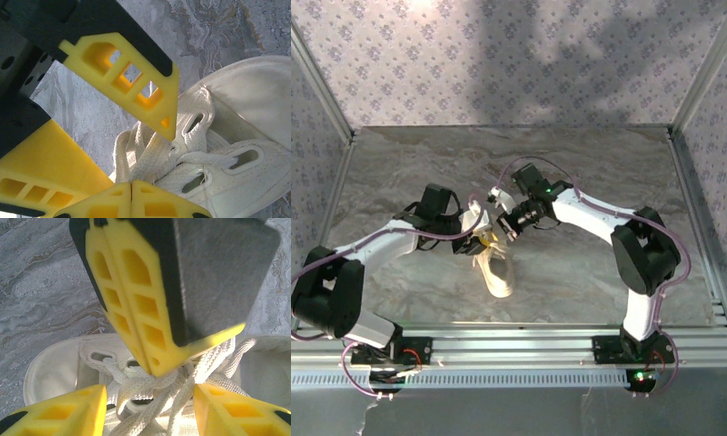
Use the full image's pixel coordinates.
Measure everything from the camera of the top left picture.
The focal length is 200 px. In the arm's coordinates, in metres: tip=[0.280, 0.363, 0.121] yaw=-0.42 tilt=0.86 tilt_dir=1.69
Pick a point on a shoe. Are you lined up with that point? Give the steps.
Shoe: at (250, 121)
Spot straight below the gripper: (159, 186)
Gap right in the image ~ 0.054 m
Gap up in the image ~ 0.036 m
Image right, in the arm's axes = (cos(yaw), sin(yaw)) = (cos(-0.42), sin(-0.42)) = (0.913, -0.408)
Image up, in the arm's axes = (-sin(yaw), cos(yaw)) = (0.408, 0.913)
Move = gap right * image right + gap up * image up = 0.054 * (0.913, -0.408) + 0.036 * (0.408, 0.913) = (0.064, 0.011) m
Target = tip + move = (0.280, 0.363) + (0.064, 0.011) = (0.344, 0.374) m
Length of the move = sqrt(0.064**2 + 0.011**2) = 0.065 m
Lined up (within 0.02 m)? 0.065 >= 0.02, so no
